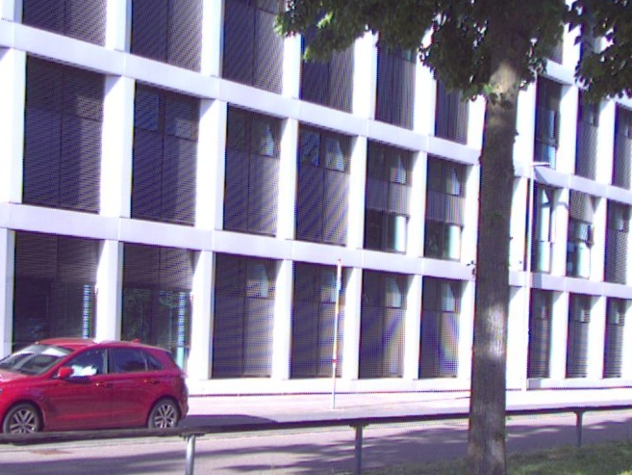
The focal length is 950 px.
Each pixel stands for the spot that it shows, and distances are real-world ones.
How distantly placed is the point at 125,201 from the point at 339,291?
5.08m

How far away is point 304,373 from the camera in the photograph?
24737 millimetres

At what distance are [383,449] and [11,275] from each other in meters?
8.43

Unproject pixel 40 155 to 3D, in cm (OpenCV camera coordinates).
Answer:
(-563, -162, 1924)

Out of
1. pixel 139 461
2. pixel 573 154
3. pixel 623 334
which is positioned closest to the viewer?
pixel 139 461

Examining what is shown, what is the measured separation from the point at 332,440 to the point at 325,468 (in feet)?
13.4

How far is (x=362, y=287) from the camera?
85.6 ft

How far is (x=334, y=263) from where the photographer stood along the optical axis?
25299mm

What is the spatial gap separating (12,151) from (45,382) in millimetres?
6532

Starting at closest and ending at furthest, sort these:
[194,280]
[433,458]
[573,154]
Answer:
[433,458] < [194,280] < [573,154]

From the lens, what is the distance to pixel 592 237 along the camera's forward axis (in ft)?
119

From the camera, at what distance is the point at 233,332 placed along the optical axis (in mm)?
22947

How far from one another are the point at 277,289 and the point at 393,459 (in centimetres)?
1116

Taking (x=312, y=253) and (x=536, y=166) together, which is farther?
(x=536, y=166)

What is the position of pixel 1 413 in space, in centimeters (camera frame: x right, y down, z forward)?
(-441, 235, 1281)

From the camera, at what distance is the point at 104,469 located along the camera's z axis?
1125 cm

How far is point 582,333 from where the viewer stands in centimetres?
3475

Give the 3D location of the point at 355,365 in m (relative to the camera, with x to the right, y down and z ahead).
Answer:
(1.02, 3.30, 25.81)

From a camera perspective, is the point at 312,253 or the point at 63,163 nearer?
the point at 63,163

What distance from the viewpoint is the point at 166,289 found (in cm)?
2152

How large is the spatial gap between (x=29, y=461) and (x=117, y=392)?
2491 millimetres

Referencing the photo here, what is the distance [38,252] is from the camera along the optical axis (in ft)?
62.7
